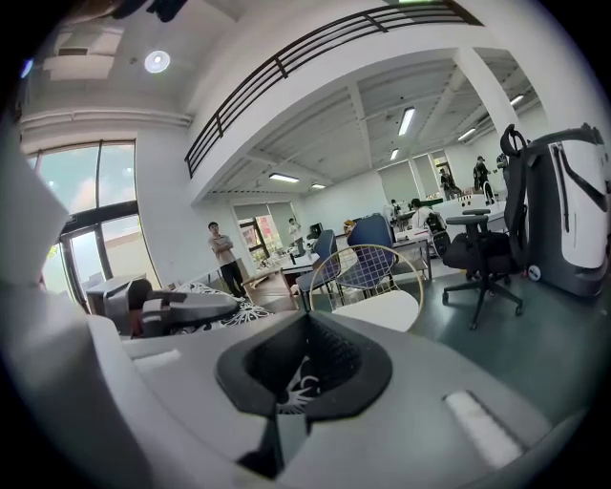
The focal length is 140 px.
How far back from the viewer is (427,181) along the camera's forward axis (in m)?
4.260

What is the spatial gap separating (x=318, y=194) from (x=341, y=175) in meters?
1.144

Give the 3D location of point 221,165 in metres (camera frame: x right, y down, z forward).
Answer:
(-1.405, -1.234, 1.970)

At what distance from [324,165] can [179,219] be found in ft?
13.489

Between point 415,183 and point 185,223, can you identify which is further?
point 415,183

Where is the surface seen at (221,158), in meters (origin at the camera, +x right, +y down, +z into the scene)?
(-1.402, -1.355, 1.933)

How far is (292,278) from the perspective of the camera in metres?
2.089

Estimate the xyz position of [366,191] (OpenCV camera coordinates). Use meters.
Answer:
(2.104, -1.838, 4.886)

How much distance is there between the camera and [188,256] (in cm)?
253.1

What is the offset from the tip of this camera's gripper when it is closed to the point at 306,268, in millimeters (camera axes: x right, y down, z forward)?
(-7, 281, 1674)

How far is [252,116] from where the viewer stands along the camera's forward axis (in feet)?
4.918

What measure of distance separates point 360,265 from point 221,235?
7.859ft

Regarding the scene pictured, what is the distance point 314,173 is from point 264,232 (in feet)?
8.404

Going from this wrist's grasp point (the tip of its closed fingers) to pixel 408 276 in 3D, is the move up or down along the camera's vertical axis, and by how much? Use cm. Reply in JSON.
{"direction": "down", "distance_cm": 34.0}

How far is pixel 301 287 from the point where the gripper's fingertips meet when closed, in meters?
1.198

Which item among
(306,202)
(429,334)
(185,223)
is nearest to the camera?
(429,334)

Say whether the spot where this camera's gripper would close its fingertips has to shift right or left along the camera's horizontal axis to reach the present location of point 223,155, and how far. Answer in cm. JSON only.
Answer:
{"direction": "left", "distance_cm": 131.8}

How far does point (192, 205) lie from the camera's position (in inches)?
109.44

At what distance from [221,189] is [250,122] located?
236.7 cm

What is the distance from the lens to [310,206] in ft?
18.767

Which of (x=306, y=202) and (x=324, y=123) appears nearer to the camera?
(x=324, y=123)

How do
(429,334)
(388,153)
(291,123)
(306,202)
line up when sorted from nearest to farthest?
(429,334) < (291,123) < (388,153) < (306,202)

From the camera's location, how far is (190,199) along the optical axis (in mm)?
2668

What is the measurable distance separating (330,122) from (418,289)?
9.310 ft

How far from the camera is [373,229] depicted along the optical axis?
1.152 metres

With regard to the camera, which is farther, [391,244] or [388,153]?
[388,153]

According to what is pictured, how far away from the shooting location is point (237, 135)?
1683 millimetres
